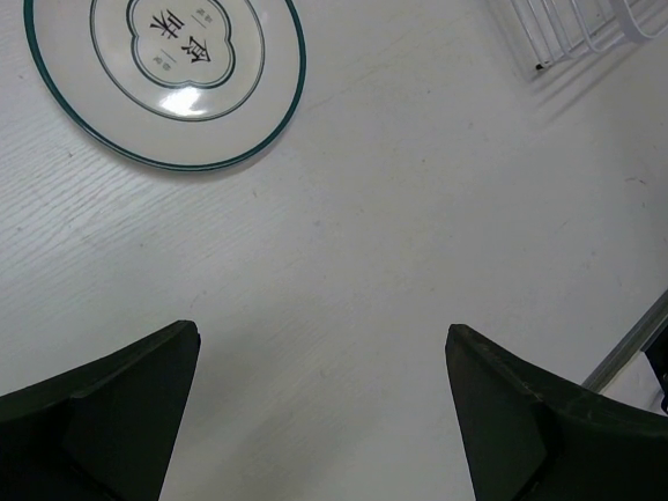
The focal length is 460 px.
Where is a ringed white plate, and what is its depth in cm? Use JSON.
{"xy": [186, 86], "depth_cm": 32.4}
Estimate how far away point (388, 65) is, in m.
0.388
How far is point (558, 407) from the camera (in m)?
0.079
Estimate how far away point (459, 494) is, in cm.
42.4
